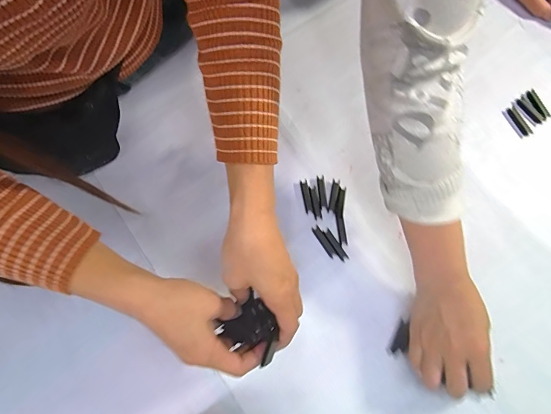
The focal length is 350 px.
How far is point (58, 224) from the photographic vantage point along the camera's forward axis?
0.957 feet

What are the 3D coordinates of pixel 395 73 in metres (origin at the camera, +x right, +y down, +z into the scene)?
(0.095, -0.105, 0.278)

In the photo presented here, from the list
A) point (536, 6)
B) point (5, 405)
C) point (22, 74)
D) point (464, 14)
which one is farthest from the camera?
point (536, 6)

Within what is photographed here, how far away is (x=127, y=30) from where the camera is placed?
35.1 centimetres

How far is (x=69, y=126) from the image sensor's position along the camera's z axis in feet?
1.262

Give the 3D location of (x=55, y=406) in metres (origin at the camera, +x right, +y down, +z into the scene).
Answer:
(-0.266, 0.240, 0.413)

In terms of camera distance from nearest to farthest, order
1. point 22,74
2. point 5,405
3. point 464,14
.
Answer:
point 464,14, point 22,74, point 5,405

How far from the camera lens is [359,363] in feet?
1.373

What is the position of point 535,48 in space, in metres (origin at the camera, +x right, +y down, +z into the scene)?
(0.395, -0.241, 0.541)

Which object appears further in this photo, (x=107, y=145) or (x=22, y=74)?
(x=107, y=145)

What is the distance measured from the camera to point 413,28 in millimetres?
252

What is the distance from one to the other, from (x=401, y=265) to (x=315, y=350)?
0.153 m

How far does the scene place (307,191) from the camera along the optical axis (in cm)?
46.9

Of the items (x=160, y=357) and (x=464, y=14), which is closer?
(x=464, y=14)

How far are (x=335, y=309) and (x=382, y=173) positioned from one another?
0.183m

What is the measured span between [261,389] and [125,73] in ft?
1.343

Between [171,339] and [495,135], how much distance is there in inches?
19.79

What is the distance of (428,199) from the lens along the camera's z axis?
33.0 cm

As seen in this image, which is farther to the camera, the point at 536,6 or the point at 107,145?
the point at 536,6

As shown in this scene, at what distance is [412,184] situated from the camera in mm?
328

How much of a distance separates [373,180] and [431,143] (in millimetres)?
174

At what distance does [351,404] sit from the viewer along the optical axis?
40.8 centimetres

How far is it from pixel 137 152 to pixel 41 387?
0.317 meters
